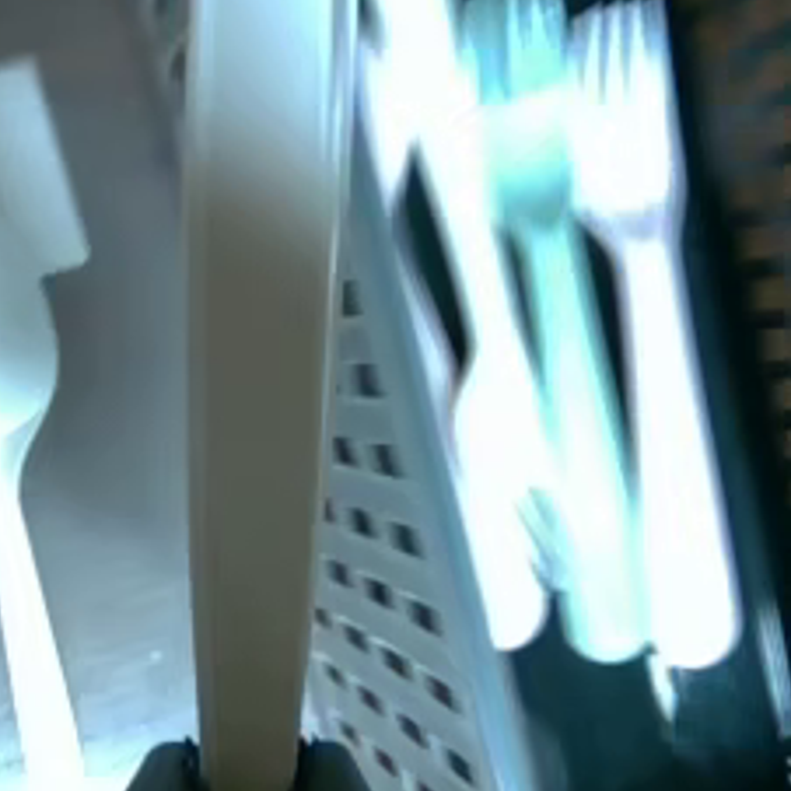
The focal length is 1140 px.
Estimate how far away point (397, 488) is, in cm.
18.3
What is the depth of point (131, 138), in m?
0.251
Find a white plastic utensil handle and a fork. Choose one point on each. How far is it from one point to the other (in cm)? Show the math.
White plastic utensil handle: at (33, 656), depth: about 25.2 cm
Fork: at (624, 134), depth: about 26.4 cm
Gap in the image plane: about 18.0 cm
Depth gap = 26.4 - 25.2 = 1.2 cm
Distance = sqrt(gap in the image plane^2 + depth gap^2) = sqrt(18.0^2 + 1.2^2) = 18.0 cm
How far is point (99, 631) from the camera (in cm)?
25.5
